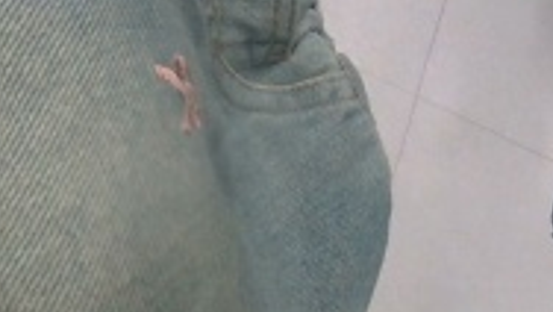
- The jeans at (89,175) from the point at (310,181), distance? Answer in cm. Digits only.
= 10.1
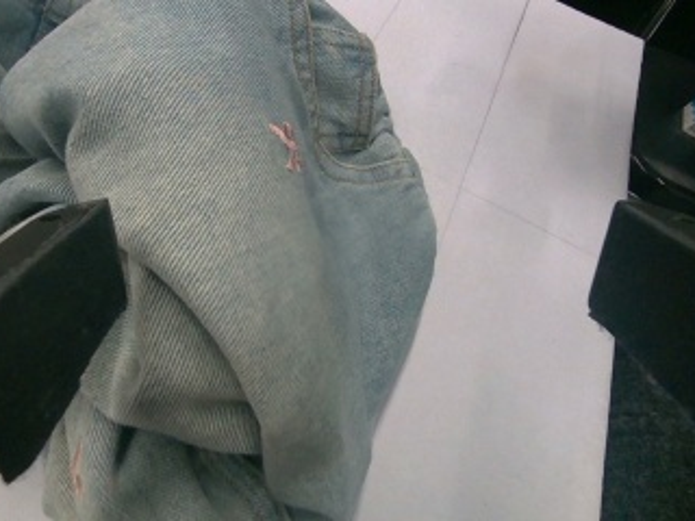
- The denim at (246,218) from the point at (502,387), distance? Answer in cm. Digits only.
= 17.1
